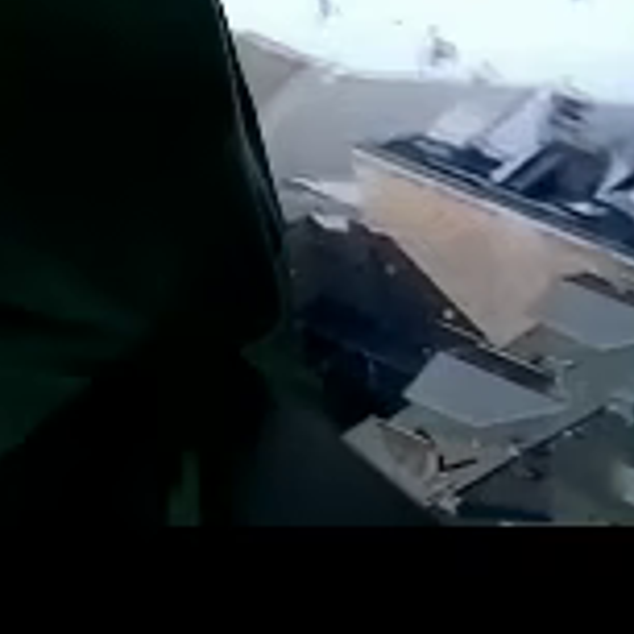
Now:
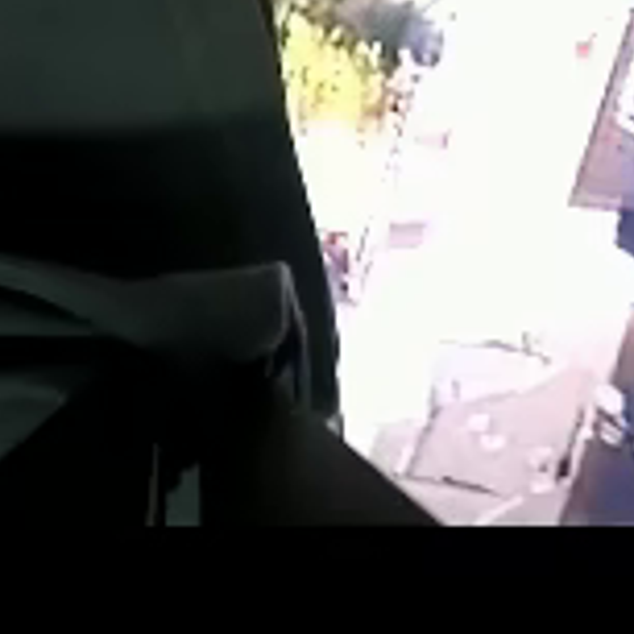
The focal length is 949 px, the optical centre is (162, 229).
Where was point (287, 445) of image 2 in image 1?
on the gripper
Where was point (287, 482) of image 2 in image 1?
on the gripper
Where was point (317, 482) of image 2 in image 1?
on the gripper
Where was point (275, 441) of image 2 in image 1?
on the gripper
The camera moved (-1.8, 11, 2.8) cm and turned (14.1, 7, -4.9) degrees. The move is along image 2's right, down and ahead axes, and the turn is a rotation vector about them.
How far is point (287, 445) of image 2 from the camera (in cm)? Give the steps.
In image 1: it moves with the camera, so can't triangulate
Depth by eye ~ 11.6 cm
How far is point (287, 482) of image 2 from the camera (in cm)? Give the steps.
In image 1: it moves with the camera, so can't triangulate
Depth by eye ~ 10.7 cm
